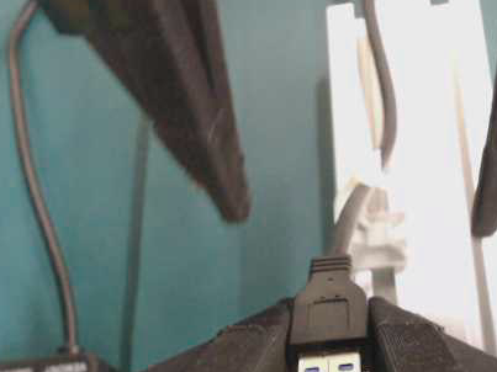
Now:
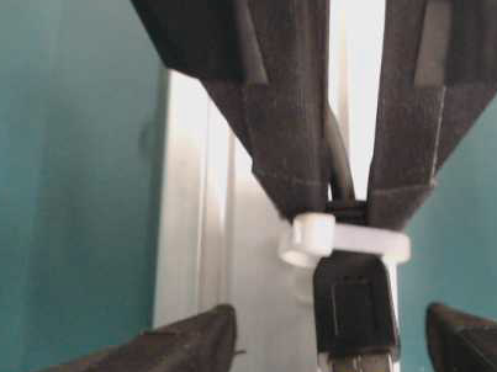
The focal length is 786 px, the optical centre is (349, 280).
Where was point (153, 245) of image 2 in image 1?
out of view
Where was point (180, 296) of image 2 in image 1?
out of view
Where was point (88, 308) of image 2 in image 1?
out of view
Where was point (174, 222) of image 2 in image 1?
out of view
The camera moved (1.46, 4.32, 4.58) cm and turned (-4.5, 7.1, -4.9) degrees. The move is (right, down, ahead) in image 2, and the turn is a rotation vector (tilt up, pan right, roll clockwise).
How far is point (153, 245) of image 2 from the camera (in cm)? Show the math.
Match in image 1: out of view, so can't triangulate
Depth by eye ~ 22.6 cm
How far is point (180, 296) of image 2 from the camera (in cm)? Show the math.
Match in image 1: out of view, so can't triangulate
Depth by eye ~ 20.0 cm
